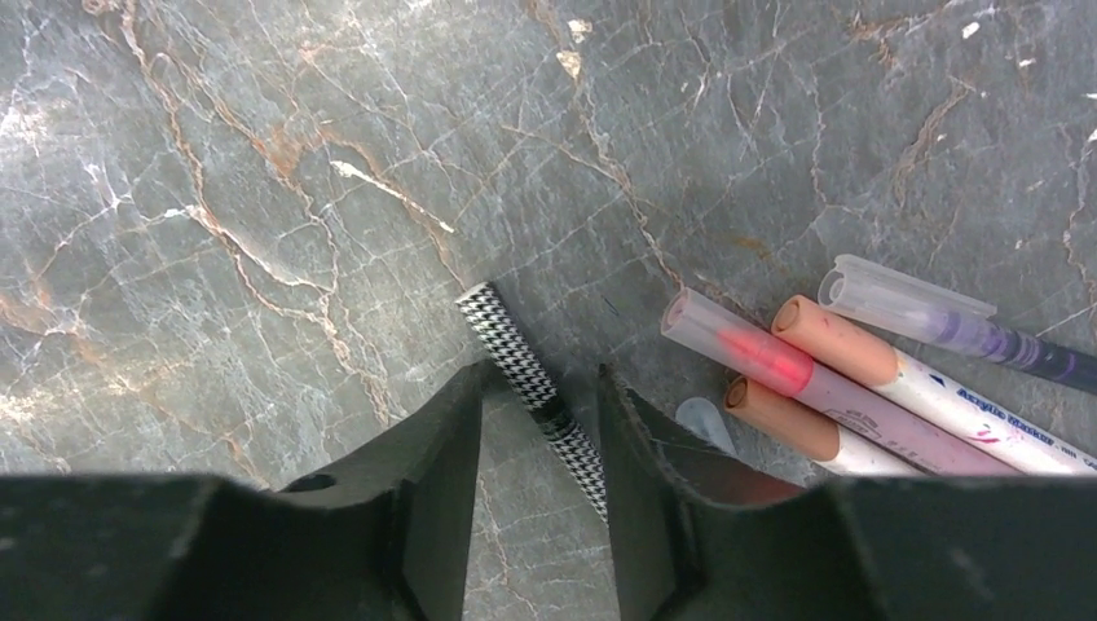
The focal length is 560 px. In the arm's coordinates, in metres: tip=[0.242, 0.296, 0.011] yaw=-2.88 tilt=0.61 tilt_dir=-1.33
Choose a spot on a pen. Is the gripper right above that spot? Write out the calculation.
Pen: at (866, 291)
Spot straight below the gripper: (539, 375)
Offset right in the image ~ 0.080 m
Offset up in the image ~ 0.025 m
Image right, in the arm's axes = (cos(yaw), sin(yaw)) = (cos(-2.88), sin(-2.88)) = (-0.966, -0.259)
Image up, in the arm's axes = (-sin(yaw), cos(yaw)) = (0.259, -0.966)
Move = offset right * image right + offset up * image up = 0.080 * (-0.966, -0.259) + 0.025 * (0.259, -0.966) = (-0.071, -0.045) m
Goal = tip + move = (0.242, 0.296) + (-0.071, -0.045) = (0.171, 0.251) m
Length of the move = sqrt((-0.071)**2 + (-0.045)**2) = 0.084 m
Lined up (within 0.02 m)? 0.084 >= 0.02, so no
